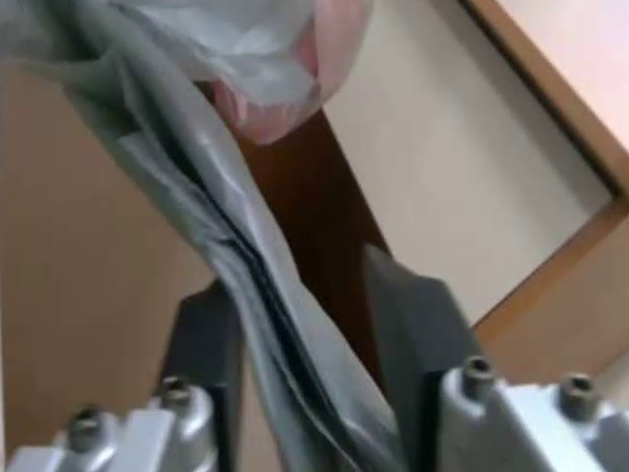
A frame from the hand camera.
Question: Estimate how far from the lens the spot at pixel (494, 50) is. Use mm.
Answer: Approximately 431 mm.

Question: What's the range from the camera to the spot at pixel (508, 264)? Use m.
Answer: Approximately 0.396 m.

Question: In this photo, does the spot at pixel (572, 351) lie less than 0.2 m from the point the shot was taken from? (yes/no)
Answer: No.

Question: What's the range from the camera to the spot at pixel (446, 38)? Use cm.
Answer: Approximately 46.9 cm.

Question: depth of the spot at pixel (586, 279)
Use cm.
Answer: Approximately 40.2 cm.

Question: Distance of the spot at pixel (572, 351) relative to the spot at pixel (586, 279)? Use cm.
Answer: Approximately 14.7 cm.

